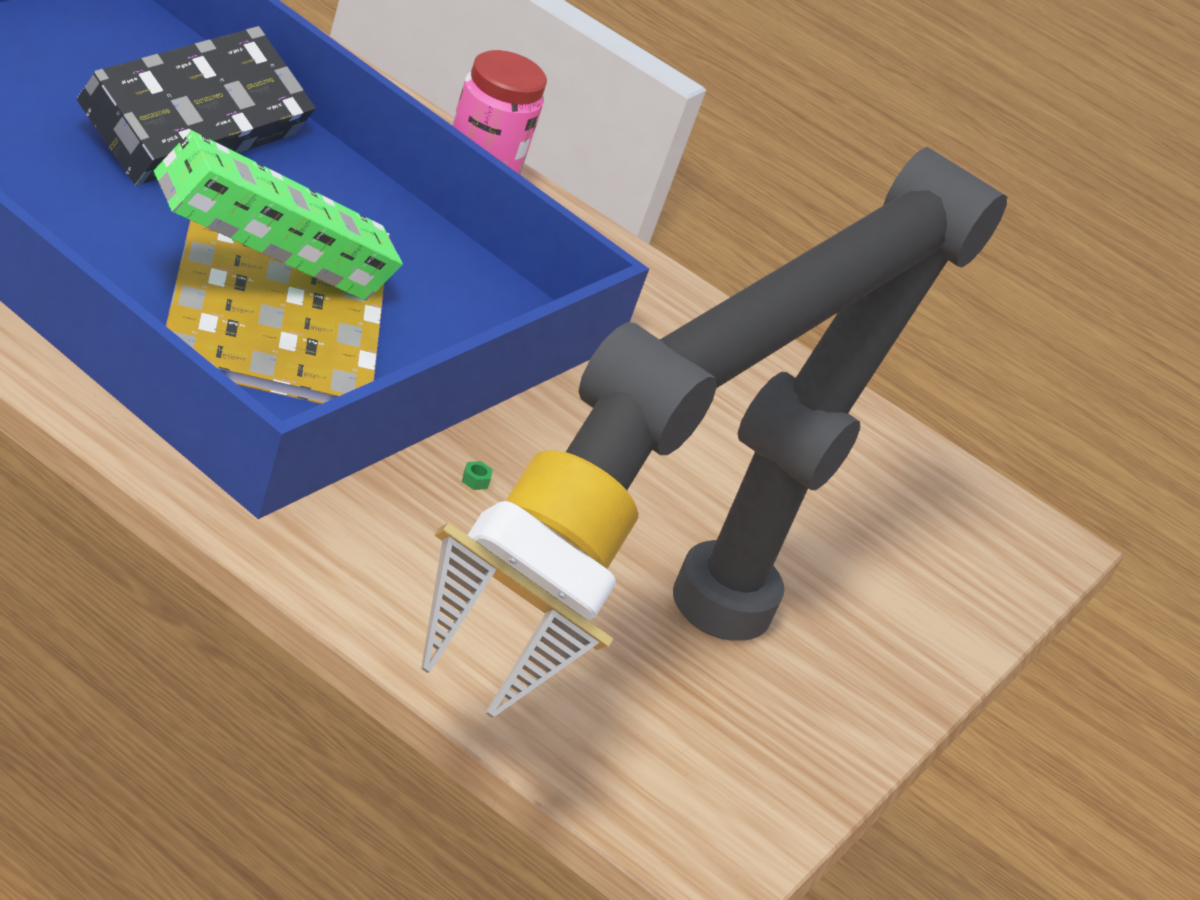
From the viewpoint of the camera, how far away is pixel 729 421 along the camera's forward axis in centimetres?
184.1

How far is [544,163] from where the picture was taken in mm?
3517

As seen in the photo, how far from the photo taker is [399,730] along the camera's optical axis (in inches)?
59.43

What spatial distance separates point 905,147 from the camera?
408.2 centimetres

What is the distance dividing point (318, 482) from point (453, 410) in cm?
13.7

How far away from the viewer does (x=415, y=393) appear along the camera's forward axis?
1.657 metres

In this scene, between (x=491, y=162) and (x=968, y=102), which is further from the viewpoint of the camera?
(x=968, y=102)

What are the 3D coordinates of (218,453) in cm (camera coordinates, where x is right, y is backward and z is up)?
(-25.5, -159.4, -0.2)

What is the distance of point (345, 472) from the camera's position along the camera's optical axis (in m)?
1.647

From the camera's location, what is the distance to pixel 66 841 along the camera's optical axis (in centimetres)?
238.2

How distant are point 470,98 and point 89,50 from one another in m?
0.330

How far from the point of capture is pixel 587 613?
133.4 cm

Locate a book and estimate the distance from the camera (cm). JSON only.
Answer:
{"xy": [272, 321], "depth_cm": 174.3}

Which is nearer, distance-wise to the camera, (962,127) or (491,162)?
(491,162)

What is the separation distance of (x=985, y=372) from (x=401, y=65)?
99.7 centimetres

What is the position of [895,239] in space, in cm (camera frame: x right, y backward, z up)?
(18.5, -148.8, 13.2)

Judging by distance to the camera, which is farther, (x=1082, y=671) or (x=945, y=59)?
(x=945, y=59)

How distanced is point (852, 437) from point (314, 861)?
1093 millimetres
